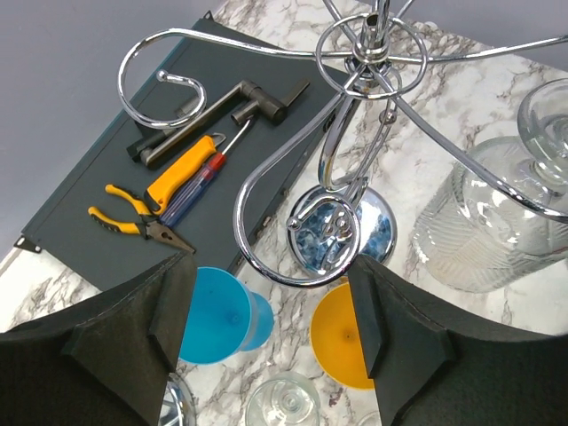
Drag the screwdriver located at <190, 193> horizontally toward the nearest side edge of the frame. Which of its sides is at the front, left or right?
Left.
Which side edge, right or left, could the dark tool tray located at <107, 257> reach only after the longer sideways trip?
Right.
